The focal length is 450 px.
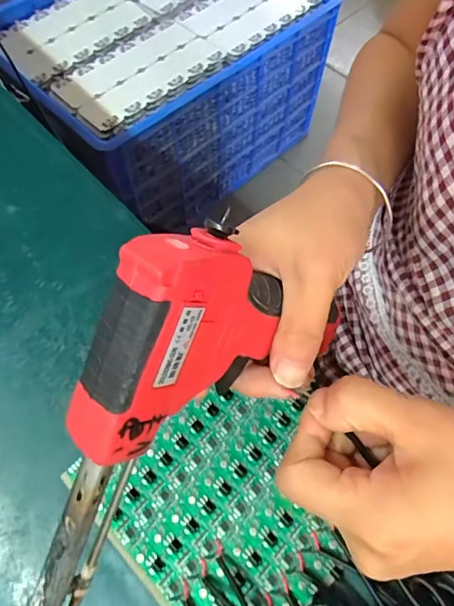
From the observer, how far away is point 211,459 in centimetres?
29.0

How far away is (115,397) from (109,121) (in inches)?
28.13

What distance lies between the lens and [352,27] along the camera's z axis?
4.995ft

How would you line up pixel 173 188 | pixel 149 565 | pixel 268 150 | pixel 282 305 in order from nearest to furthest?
1. pixel 282 305
2. pixel 149 565
3. pixel 173 188
4. pixel 268 150

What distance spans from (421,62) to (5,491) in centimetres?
36.3

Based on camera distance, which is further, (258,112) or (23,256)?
(258,112)

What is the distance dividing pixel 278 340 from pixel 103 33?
917 millimetres

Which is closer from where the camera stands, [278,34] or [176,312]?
[176,312]

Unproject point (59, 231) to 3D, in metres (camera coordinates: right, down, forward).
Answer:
(-0.130, -0.057, 0.351)

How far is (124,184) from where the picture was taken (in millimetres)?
869

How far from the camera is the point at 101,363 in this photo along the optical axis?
0.538 ft

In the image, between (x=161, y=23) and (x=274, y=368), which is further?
(x=161, y=23)

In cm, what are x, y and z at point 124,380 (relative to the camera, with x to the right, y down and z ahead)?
(-3.5, 2.6, 15.9)

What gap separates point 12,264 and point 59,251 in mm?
36

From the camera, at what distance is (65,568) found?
190mm

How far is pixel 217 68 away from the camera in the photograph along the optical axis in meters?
0.833

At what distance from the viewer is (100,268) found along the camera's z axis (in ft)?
1.114

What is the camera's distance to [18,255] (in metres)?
0.346

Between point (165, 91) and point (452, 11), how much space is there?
0.670 m

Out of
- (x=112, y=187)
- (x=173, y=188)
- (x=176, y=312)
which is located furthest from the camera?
(x=173, y=188)

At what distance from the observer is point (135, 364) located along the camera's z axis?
0.516ft

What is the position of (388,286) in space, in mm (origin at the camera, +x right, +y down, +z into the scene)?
(124, -13, 338)

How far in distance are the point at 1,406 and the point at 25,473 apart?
0.046m
